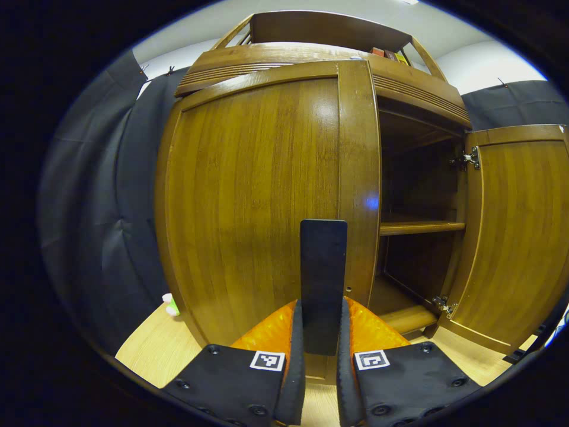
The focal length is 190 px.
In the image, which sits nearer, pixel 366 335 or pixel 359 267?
pixel 366 335

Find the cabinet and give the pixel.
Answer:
[318,56]

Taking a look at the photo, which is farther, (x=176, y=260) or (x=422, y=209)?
(x=422, y=209)

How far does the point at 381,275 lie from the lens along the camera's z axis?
1.990ft

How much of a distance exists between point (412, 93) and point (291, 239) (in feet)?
1.121

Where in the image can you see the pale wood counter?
(146, 350)

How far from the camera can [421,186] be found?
40.3 centimetres

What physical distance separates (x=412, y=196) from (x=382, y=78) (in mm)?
378

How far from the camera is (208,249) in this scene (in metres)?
0.210

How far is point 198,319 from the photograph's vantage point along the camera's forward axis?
24.3 centimetres

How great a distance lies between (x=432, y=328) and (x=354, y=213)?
1.606 ft

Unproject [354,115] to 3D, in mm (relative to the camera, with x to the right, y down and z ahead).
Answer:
(59, -102, 142)

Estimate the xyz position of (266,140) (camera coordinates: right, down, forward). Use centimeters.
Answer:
(-2.0, -8.0, 17.3)

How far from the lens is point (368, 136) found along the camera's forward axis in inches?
5.49

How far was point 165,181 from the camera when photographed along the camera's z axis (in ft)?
0.717

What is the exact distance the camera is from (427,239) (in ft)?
1.249

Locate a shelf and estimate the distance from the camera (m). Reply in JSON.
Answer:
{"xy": [422, 227], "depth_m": 0.252}

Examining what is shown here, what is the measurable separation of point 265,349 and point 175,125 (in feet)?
0.960

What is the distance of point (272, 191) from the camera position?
6.94 inches

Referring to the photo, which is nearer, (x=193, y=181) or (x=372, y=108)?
(x=372, y=108)
